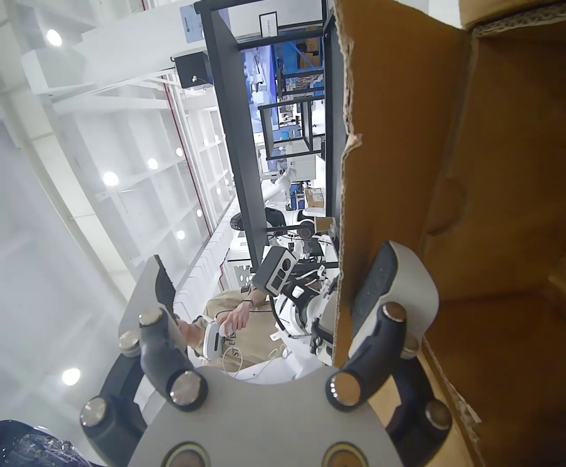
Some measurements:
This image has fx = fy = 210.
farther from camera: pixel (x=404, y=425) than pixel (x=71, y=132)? No
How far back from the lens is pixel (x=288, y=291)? 0.31 m
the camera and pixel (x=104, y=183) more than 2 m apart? Yes
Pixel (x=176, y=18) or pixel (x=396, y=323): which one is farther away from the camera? Pixel (x=176, y=18)
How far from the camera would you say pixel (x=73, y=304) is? 2.68 m
